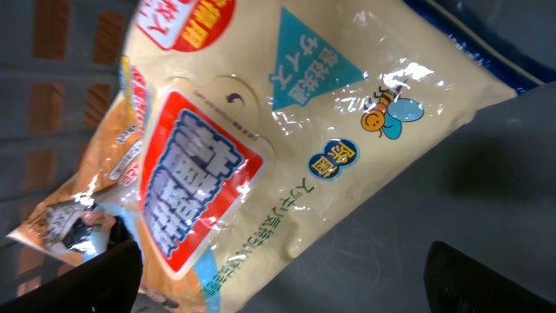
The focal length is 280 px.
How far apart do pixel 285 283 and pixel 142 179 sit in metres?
0.095

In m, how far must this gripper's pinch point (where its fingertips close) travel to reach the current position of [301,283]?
0.070

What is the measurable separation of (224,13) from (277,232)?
8.9 centimetres

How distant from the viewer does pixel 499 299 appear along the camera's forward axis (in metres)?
0.063

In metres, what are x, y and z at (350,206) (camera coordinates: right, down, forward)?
(0.029, 0.020, 0.115)

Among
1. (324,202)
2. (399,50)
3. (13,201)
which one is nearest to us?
(399,50)

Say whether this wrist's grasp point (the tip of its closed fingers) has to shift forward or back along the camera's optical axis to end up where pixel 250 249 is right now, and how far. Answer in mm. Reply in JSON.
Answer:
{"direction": "forward", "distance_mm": 36}

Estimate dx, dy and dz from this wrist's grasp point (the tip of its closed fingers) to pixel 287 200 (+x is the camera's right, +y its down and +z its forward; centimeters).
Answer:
(0.5, -1.6, 2.1)

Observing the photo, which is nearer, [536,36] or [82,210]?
[536,36]

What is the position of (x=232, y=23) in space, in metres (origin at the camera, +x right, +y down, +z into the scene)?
(-0.015, -0.043, 0.091)

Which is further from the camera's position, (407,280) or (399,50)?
(407,280)

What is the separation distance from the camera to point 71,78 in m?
0.128

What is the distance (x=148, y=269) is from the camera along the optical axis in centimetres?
15.7

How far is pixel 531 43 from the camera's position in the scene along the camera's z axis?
8.5cm

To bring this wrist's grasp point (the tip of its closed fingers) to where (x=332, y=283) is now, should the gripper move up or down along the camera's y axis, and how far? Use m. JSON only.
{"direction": "down", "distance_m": 0.032}

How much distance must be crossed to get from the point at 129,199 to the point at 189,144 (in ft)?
0.238

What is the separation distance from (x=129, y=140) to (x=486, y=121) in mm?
158

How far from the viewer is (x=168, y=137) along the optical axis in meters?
0.112

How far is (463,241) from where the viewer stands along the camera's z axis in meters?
0.114

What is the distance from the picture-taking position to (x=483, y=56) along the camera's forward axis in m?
0.084

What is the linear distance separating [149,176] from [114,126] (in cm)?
4.2

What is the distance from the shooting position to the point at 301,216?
0.122 m

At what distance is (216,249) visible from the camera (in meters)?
0.131

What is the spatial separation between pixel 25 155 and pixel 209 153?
0.098 m

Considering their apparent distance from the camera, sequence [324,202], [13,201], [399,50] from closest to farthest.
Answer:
[399,50] → [324,202] → [13,201]

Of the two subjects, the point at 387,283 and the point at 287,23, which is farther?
the point at 387,283

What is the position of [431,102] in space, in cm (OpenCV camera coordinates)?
(4.8, -1.7, 8.8)
